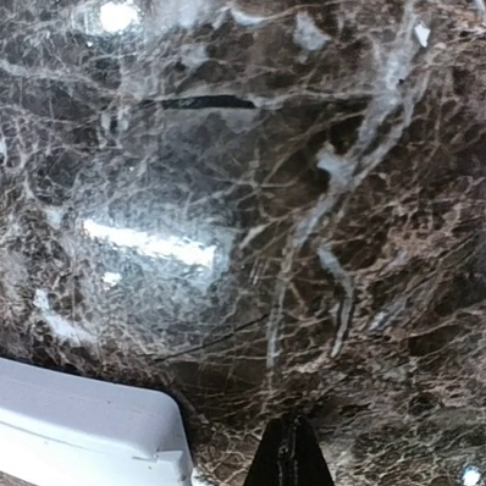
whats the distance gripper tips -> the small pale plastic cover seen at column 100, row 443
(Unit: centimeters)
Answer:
Around 4.5 cm to the small pale plastic cover.
